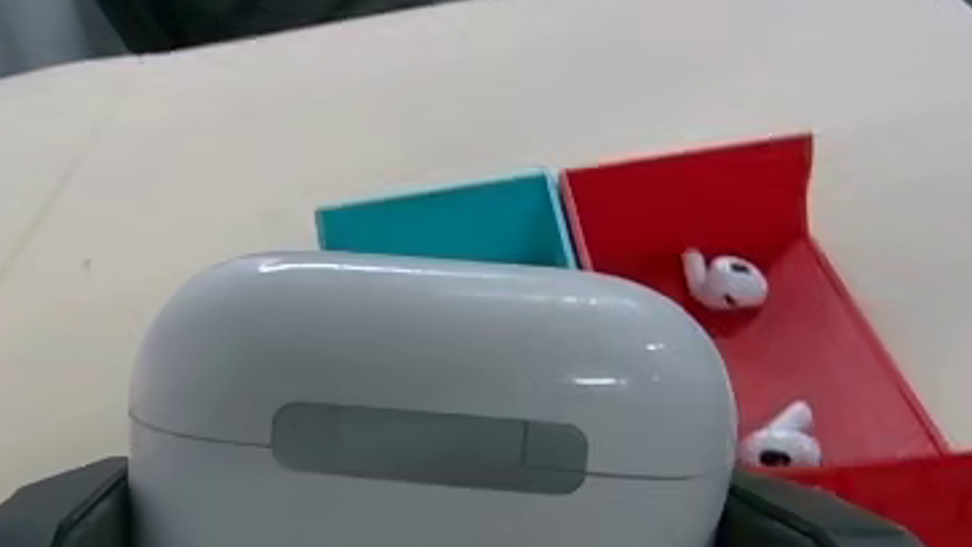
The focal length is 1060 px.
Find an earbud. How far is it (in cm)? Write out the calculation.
Position in the image: (724, 284)
Endpoints: (687, 278), (766, 289)
Span in pixels = sqrt((766 - 687)**2 + (289 - 278)**2) = 80 px
Real span ~ 2.3 cm
Depth = focal length * real span / span in pixels = 1060 * 2.3 / 80 = 30.5 cm
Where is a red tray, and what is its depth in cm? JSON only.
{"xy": [735, 198], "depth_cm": 31.8}
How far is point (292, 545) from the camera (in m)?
0.089
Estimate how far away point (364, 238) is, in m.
0.341
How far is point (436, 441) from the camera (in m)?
0.086
